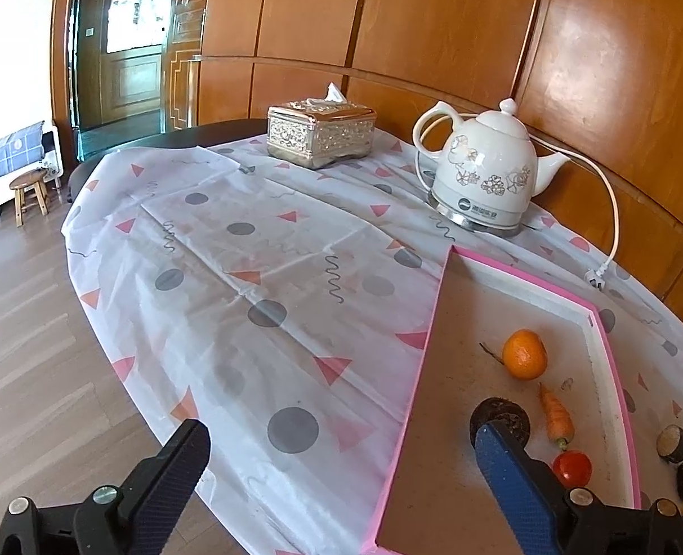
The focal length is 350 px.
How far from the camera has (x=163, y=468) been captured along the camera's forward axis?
0.07 meters

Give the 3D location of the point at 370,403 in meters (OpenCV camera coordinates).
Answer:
(0.019, 0.082, 0.216)

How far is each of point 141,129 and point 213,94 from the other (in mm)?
2336

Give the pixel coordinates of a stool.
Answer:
[28,178]

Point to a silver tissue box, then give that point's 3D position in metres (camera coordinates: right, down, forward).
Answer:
(320,133), at (-0.034, -0.233, 0.523)

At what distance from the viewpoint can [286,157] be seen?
0.57 metres

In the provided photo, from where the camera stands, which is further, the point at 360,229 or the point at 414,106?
the point at 414,106

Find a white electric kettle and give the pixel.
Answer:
[483, 182]

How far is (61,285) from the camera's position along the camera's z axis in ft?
3.17

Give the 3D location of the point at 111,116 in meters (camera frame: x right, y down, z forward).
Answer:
(-2.620, -1.967, 3.045)

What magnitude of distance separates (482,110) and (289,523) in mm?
664

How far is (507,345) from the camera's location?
0.25m

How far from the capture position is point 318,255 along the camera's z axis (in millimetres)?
349

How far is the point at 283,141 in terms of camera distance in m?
0.56

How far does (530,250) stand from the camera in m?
0.46

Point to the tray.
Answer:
[419, 400]

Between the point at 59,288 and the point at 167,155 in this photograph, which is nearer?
the point at 167,155

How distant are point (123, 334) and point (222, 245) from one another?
0.444 ft

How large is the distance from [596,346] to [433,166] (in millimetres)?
384

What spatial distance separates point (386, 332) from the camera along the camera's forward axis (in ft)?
0.90
